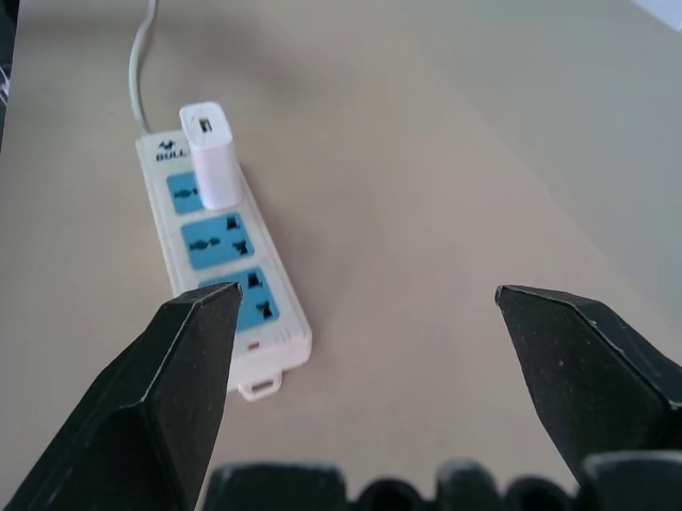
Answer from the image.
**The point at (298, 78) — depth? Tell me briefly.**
Roughly 39.8 centimetres.

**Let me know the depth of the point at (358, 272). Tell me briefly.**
Its depth is about 26.7 centimetres.

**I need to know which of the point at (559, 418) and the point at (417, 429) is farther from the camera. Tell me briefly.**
The point at (417, 429) is deeper.

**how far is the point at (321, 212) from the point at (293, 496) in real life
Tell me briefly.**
Best guess: 25.1 centimetres.

